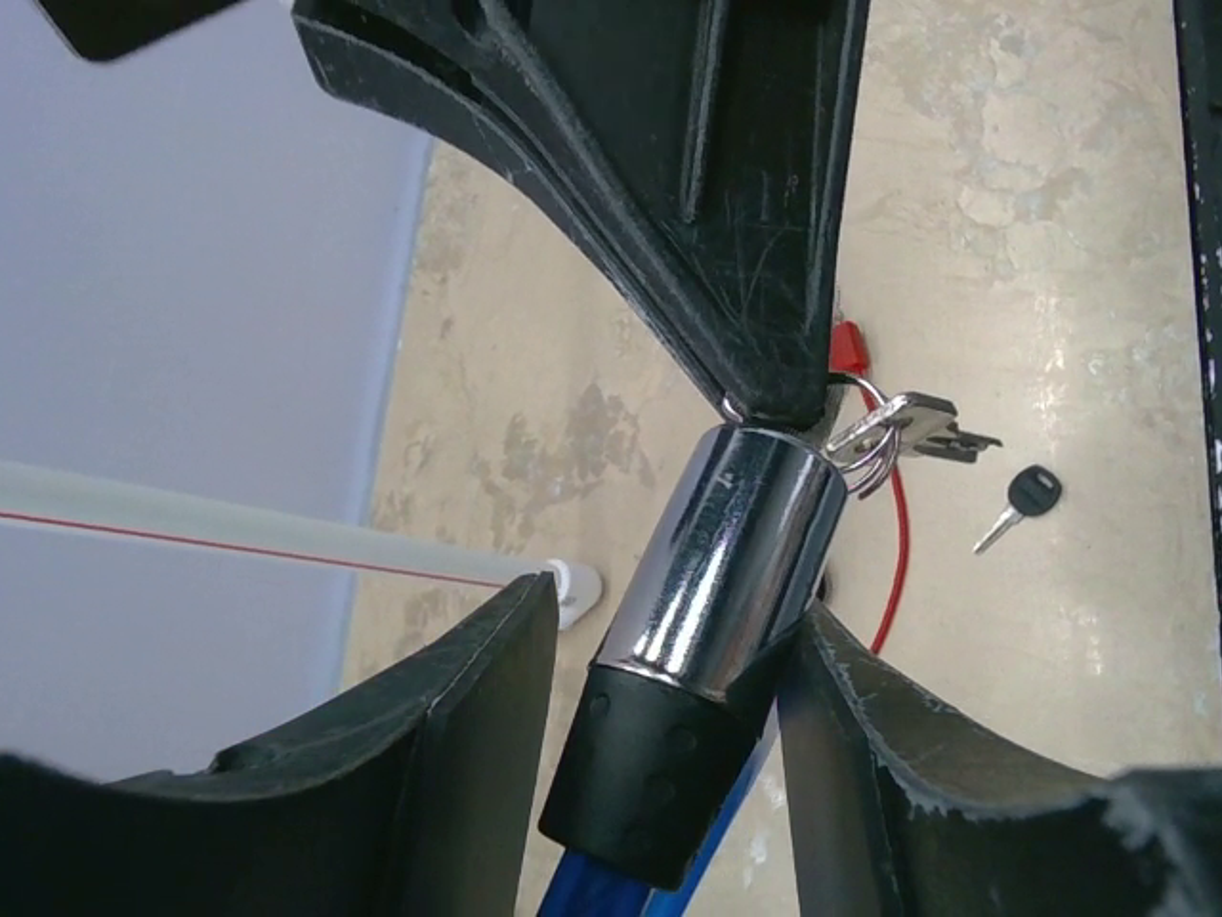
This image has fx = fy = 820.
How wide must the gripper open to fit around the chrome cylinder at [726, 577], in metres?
The physical width of the chrome cylinder at [726, 577] comes out to 0.023 m.
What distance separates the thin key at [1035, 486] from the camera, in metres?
The thin key at [1035, 486] sits 0.478 m from the camera.
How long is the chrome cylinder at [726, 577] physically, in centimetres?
The physical length of the chrome cylinder at [726, 577] comes to roughly 3.7 cm.
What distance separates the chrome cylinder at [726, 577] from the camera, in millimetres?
In this image, the depth of the chrome cylinder at [726, 577] is roughly 106 mm.
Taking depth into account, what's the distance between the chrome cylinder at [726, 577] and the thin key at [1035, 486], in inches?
The distance of the chrome cylinder at [726, 577] from the thin key at [1035, 486] is about 16.4 in.
